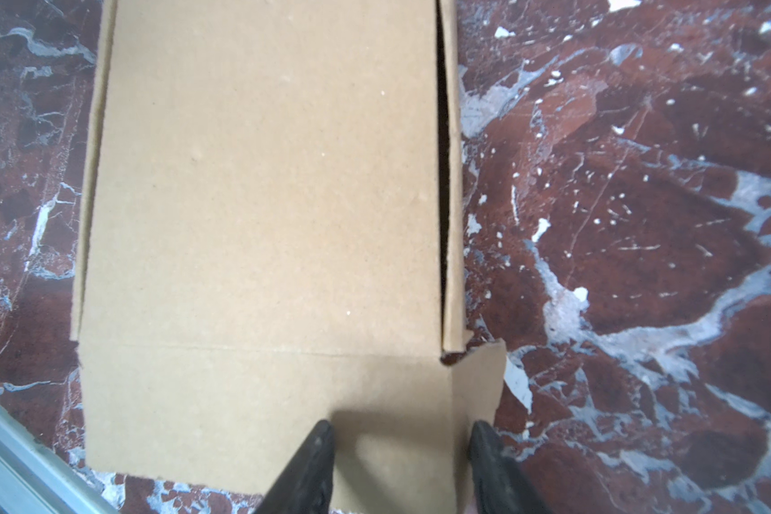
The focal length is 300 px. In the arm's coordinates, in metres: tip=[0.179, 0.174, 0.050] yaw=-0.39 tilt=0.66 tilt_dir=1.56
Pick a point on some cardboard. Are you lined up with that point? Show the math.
Cardboard: at (261, 314)
Where the gripper would land if lowered vertically: (394, 435)
Gap right in the image: about -0.043 m
Gap up in the image: about 0.035 m
Image right, in the arm's axes = (cos(yaw), sin(yaw)) = (cos(-0.39), sin(-0.39)) = (0.925, -0.380)
Image up, in the arm's axes = (-sin(yaw), cos(yaw)) = (0.380, 0.925)
Move = gap right * image right + gap up * image up = -0.043 * (0.925, -0.380) + 0.035 * (0.380, 0.925) = (-0.026, 0.049) m
Target = tip + move = (0.179, 0.174) + (-0.026, 0.049) = (0.153, 0.223) m
Length of the move = sqrt((-0.026)^2 + 0.049^2) = 0.055 m
Lined up (within 0.02 m)? 0.055 >= 0.02, so no
